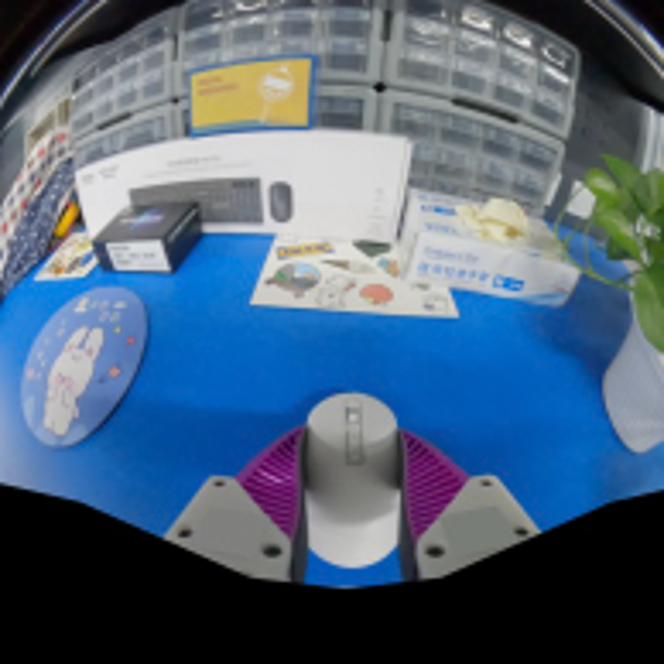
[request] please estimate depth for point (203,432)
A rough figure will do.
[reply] ~20 centimeters
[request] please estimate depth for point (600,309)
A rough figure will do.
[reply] ~31 centimeters
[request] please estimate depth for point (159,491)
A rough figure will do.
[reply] ~16 centimeters
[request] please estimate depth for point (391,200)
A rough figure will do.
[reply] ~32 centimeters
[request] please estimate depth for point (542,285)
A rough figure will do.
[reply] ~29 centimeters
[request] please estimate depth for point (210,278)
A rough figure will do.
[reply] ~31 centimeters
